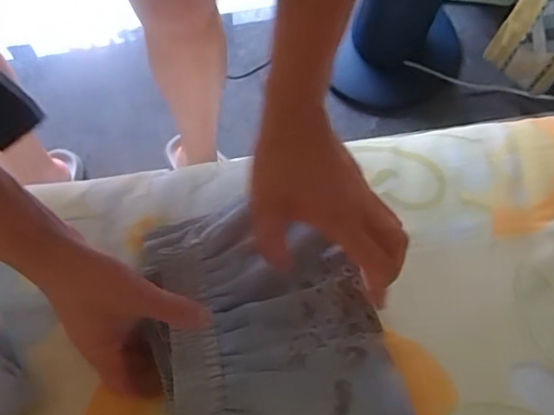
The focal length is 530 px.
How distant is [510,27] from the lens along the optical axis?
1016mm

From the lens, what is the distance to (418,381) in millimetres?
457

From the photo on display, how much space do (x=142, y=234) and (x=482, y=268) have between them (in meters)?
0.318

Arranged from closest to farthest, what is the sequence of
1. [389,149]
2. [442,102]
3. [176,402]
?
[176,402] → [389,149] → [442,102]

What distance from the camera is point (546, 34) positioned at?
38.07 inches

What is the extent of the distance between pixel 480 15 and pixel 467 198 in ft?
2.503

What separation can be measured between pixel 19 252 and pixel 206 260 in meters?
0.160

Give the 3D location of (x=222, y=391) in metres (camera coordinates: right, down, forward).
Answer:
(-0.043, 0.142, 0.393)

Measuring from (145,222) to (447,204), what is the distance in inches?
11.57

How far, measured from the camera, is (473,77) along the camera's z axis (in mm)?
1141

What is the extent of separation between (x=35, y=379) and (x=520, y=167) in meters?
0.511

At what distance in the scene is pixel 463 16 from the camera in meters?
1.168

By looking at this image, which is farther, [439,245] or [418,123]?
[418,123]

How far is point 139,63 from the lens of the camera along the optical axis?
112.1 centimetres

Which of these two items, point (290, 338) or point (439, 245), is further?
point (439, 245)

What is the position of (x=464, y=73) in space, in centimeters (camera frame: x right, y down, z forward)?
(37.1, -26.3, 114.2)

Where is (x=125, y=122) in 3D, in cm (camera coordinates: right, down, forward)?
(-31.1, -17.0, 107.9)

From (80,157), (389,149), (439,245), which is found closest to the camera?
(439,245)

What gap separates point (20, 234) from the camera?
0.329m

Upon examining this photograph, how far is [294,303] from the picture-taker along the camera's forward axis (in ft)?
1.406

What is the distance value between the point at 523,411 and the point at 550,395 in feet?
0.089

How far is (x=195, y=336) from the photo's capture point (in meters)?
0.410
